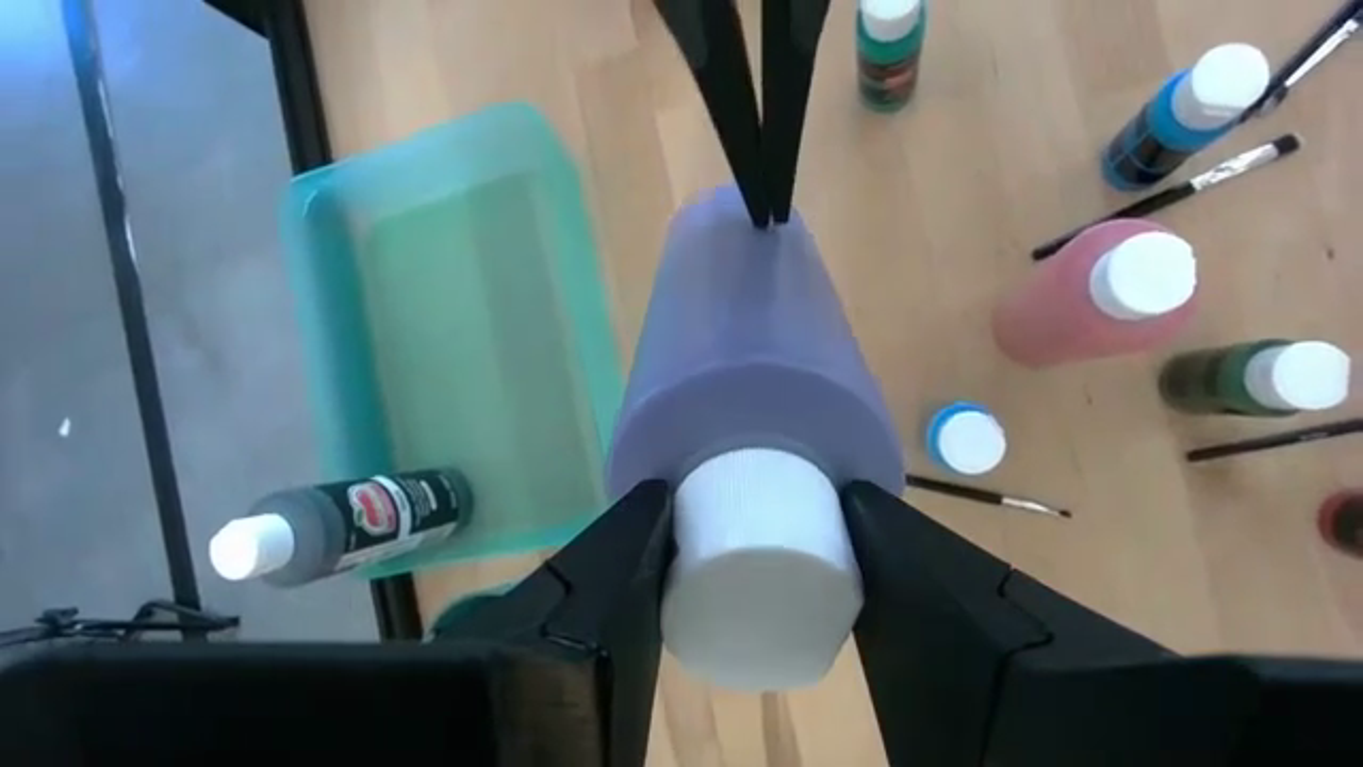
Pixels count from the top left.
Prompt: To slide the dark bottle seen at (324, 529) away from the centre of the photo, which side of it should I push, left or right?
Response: right

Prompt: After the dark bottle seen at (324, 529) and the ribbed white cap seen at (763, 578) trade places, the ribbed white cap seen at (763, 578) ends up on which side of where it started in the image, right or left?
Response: left

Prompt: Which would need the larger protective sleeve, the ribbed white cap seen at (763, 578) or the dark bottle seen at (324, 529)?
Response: the dark bottle

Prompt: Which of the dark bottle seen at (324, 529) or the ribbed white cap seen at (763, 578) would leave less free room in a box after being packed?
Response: the dark bottle

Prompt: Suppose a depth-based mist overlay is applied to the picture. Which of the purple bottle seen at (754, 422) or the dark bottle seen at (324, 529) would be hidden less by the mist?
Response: the purple bottle

